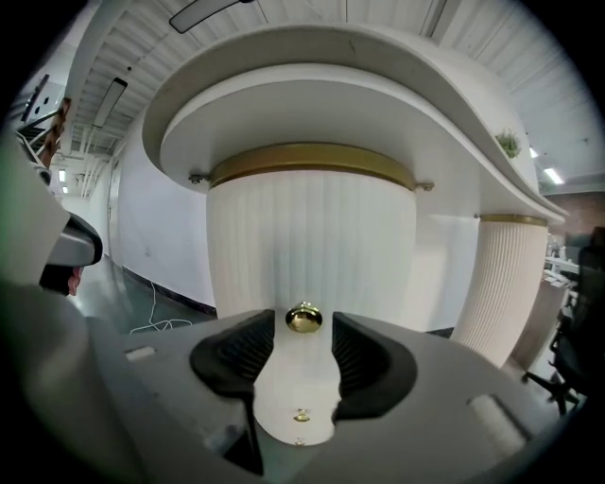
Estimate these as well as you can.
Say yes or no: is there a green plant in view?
Yes, at the upper right.
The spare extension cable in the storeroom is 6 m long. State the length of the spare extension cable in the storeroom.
The spare extension cable is 6 m long.
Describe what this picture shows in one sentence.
A gripper with black jaws faces a curved white piece of furniture with fluted panels, gold trim and gold knobs in an indoor space.
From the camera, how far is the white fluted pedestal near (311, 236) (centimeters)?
9.4
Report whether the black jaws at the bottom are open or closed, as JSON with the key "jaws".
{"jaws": "open"}
